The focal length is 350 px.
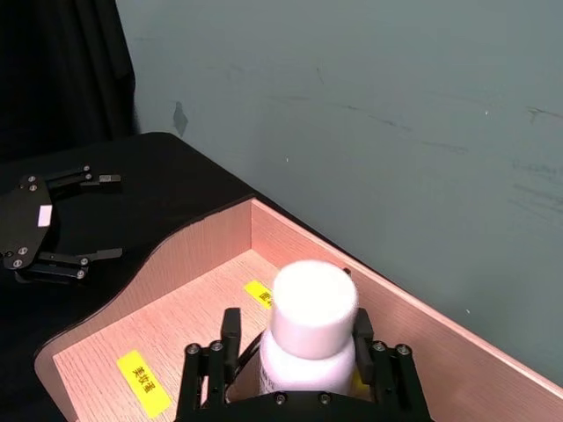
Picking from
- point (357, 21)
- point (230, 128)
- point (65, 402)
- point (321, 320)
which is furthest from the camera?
point (230, 128)

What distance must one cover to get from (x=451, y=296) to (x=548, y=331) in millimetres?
85

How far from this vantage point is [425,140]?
13.04 inches

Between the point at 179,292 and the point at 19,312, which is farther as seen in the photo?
the point at 19,312

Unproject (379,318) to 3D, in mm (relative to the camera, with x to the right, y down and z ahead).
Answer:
(67, 72, 232)

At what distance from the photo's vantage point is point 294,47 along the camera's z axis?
1.374 feet

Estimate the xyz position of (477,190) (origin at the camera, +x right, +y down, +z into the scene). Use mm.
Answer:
(178, -19, 310)

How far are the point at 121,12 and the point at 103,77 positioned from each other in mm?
150

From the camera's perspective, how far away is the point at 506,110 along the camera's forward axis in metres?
0.270

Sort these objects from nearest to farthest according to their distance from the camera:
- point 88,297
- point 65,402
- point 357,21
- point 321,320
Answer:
point 321,320 → point 65,402 → point 357,21 → point 88,297

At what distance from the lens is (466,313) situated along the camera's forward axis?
0.362m

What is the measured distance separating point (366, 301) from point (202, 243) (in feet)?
0.440

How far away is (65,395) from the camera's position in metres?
0.248

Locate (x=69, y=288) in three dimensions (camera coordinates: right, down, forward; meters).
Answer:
(-0.238, 0.088, 0.389)

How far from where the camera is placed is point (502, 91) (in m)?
0.268

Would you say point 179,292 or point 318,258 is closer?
point 318,258

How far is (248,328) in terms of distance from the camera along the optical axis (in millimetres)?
252

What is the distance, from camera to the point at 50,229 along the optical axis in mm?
268

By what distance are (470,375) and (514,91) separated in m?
0.210

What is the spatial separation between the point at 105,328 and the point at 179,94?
0.559 m

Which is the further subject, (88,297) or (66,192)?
(88,297)

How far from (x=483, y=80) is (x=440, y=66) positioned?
0.038 m

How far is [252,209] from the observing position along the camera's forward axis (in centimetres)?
30.2
